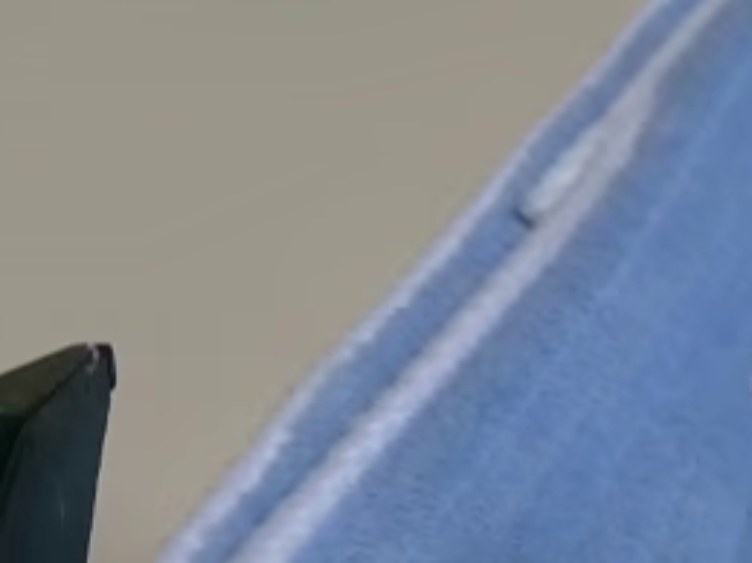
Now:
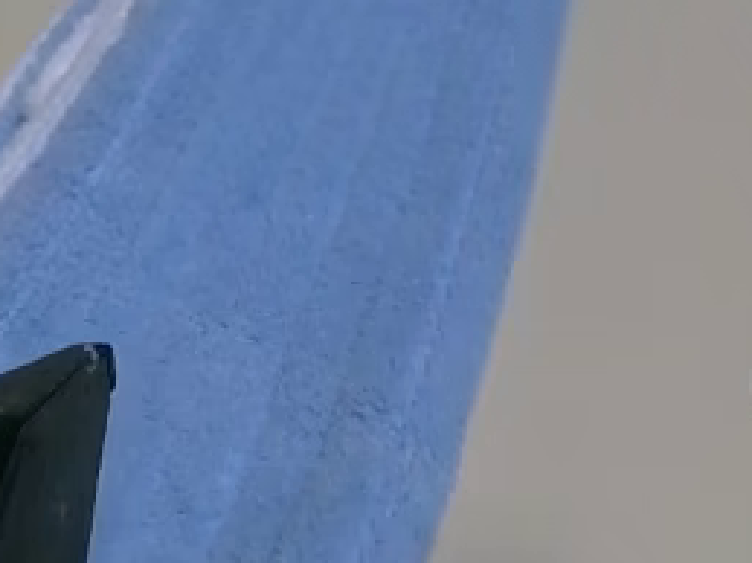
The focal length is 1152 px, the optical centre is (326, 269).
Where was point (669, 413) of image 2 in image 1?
out of view
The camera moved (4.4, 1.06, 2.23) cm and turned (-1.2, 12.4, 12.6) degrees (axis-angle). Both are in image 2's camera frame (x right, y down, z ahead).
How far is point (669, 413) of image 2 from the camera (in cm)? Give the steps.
In image 1: out of view, so can't triangulate
Depth ~ 19.9 cm
